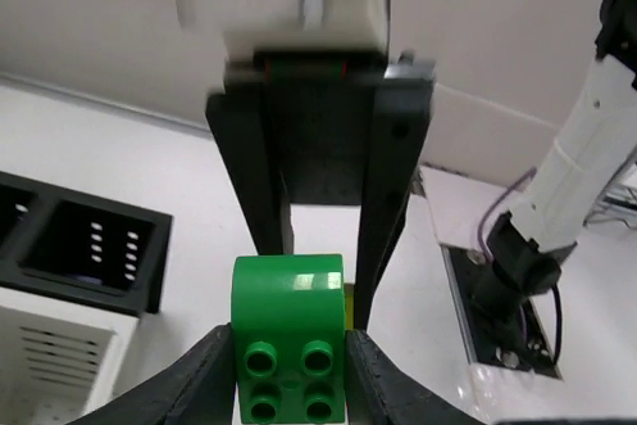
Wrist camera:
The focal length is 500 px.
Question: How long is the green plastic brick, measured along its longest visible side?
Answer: 4.9 cm

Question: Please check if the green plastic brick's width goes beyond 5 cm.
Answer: no

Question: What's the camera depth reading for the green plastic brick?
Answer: 13.7 cm

